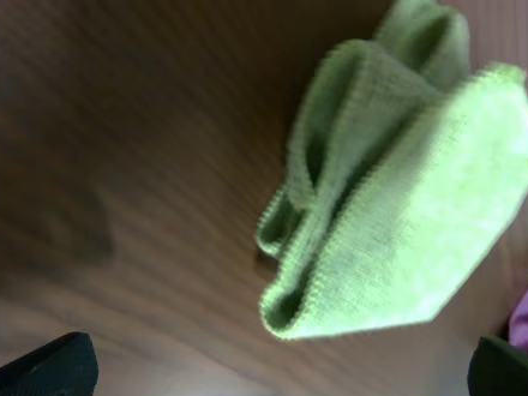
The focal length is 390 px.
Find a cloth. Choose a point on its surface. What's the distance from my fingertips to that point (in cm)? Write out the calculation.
Where the fingertips would meet: at (275, 354), depth ~ 9.5 cm
Cloth: at (418, 143), depth ~ 13.0 cm
Forward = object depth - fingertip depth = 13.0 - 9.5 = 3.5 cm
Right of the fingertips ~ 4.8 cm
Down from the fingertips ~ -5.8 cm
Straight-line distance = sqrt(forward**2 + right**2 + down**2) = sqrt(3.5**2 + 4.8**2 + (-5.8)**2) = 8.3 cm
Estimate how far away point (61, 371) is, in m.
0.082
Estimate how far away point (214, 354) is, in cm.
17.1
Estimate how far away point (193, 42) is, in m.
0.112
